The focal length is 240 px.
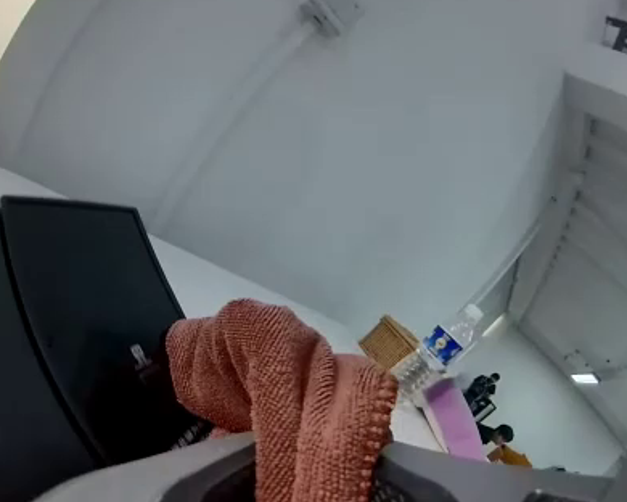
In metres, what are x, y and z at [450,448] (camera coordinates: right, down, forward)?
(0.261, 0.341, 0.315)

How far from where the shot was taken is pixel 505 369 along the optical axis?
346.9cm

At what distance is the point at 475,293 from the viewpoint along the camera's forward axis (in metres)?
1.610

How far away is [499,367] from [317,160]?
16.723ft

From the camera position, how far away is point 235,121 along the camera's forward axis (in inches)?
15.57

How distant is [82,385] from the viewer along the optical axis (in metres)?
0.051

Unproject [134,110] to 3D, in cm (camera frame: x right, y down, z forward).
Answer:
(-25.9, -22.6, 30.3)

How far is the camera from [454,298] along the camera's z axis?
55.27 inches

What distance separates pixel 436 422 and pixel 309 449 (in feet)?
1.553

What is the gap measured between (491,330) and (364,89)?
16.234 ft

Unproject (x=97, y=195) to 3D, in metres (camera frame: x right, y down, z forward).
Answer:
(-0.345, -0.109, 0.320)

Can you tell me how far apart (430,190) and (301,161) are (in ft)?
1.487

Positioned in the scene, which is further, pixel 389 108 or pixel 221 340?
pixel 389 108

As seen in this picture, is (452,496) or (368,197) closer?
(452,496)

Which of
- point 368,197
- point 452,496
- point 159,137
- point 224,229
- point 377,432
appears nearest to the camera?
point 452,496

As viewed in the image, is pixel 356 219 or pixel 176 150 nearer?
pixel 176 150

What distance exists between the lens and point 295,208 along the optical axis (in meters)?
0.538

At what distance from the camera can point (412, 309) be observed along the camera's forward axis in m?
1.151

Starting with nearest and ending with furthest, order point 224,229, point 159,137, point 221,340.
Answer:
point 221,340
point 159,137
point 224,229

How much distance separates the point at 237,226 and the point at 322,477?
478mm

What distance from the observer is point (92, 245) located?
82 millimetres

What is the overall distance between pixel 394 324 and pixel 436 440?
0.890 feet

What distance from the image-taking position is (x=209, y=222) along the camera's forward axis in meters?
0.455
